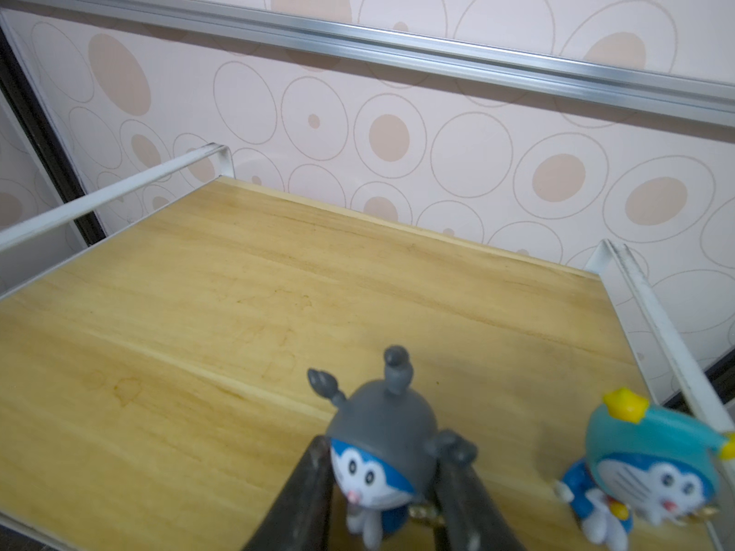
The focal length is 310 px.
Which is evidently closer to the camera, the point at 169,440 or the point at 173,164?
the point at 169,440

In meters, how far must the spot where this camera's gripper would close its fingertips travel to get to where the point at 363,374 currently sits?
0.04

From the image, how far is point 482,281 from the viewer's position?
182 mm

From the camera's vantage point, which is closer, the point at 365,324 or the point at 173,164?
the point at 365,324

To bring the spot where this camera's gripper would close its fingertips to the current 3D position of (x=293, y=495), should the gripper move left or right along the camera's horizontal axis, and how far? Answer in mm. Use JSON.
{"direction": "left", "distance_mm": 22}

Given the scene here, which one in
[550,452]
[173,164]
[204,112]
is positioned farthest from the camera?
[204,112]

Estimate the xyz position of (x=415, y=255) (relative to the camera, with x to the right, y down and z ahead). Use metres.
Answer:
(0.031, -0.012, 0.195)

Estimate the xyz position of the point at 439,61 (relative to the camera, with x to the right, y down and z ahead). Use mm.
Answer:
(77, -212, 322)

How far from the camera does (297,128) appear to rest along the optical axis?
45.8 cm

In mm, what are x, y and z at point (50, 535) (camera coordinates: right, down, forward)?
(-85, 65, 88)

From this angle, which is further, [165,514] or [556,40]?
[556,40]

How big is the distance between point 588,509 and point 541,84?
34.0cm

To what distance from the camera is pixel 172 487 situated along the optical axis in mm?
96

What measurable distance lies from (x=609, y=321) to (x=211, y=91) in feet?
1.82

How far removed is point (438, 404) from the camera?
12.2 cm

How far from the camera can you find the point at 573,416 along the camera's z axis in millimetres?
123

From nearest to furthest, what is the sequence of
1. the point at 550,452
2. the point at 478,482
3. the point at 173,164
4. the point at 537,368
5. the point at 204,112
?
the point at 478,482, the point at 550,452, the point at 537,368, the point at 173,164, the point at 204,112

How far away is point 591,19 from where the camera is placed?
284 millimetres

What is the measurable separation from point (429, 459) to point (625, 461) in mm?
53

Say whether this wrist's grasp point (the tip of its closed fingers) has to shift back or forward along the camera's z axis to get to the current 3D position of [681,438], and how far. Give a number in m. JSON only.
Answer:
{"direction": "back", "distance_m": 0.022}

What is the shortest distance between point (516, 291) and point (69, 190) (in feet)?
2.90

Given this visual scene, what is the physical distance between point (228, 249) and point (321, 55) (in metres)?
0.32

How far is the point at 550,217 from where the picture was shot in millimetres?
402

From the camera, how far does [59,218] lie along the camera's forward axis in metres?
0.15

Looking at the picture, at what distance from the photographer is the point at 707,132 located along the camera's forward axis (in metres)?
0.30

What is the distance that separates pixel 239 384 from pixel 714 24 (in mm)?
459

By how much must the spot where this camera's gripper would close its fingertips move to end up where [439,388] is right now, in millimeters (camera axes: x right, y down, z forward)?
(25, -6, 32)
